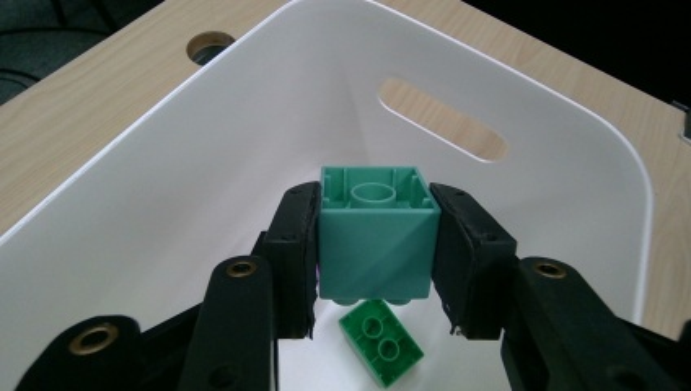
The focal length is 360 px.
pixel (101, 294) range from camera (centimetres)	16
range offset pixel (154, 87) behind pixel (403, 49) (centimetres)	13
measured depth of the green brick at (383, 341) (centimetres)	22
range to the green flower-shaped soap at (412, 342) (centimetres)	can't see any green flower-shaped soap
teal brick in view	Y
